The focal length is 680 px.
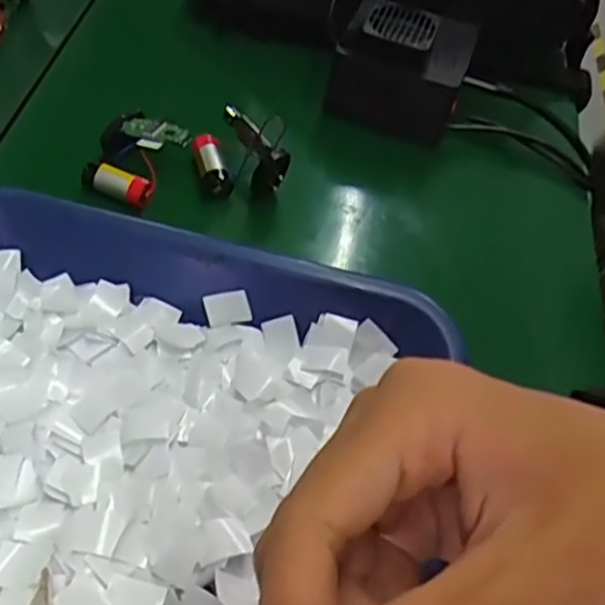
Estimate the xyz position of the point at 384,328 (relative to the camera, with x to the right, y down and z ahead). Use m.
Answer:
(0.037, 0.012, 0.311)

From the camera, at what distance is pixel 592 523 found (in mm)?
153

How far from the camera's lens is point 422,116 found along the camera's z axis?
42.0cm

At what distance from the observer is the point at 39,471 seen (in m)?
0.257

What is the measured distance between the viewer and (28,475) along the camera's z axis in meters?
0.254

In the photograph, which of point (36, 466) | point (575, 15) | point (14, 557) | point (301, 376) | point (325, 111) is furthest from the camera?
point (575, 15)

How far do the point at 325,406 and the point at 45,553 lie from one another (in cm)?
12.3

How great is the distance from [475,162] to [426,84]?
73 mm

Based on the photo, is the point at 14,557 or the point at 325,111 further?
the point at 325,111

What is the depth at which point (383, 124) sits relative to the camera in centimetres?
43.5

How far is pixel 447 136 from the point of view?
1.433ft

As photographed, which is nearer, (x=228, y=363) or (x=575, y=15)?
(x=228, y=363)

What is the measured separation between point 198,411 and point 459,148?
0.261 m

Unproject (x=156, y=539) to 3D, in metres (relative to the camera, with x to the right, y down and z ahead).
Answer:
(-0.053, 0.086, 0.244)

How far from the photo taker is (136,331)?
0.304 meters

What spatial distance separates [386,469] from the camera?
0.151 m

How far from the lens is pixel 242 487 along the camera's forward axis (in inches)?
10.14

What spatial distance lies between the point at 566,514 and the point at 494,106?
336 mm

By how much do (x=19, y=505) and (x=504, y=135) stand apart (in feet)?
1.142

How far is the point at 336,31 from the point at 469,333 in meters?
0.281

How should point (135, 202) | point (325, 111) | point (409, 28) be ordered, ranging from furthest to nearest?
point (325, 111) → point (409, 28) → point (135, 202)

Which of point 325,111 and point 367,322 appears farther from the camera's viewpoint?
point 325,111

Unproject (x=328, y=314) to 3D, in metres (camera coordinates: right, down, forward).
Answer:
(0.011, 0.006, 0.313)
